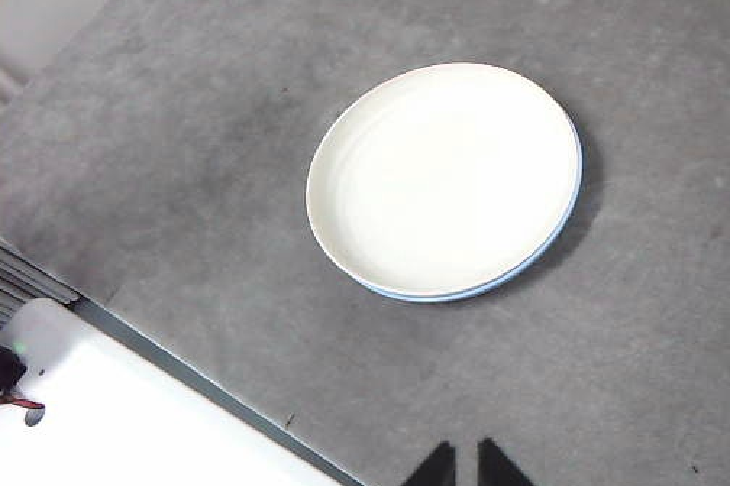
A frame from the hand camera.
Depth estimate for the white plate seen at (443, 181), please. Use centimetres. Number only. 49.6
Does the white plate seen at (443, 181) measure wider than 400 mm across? no
